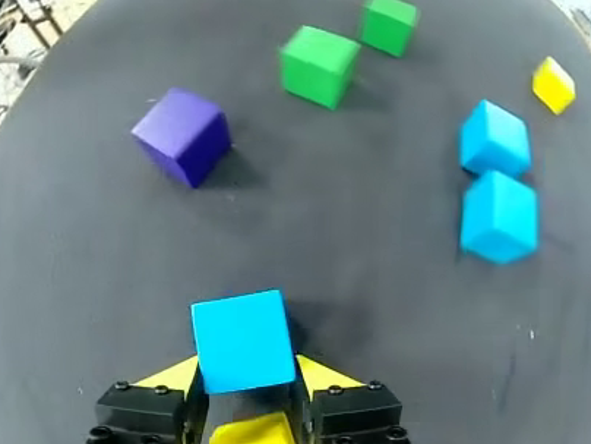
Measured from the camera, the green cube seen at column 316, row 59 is 4.9 inches away.
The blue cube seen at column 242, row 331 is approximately 1.1 inches in width.
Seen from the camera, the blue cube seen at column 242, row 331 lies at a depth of 3.6 inches.
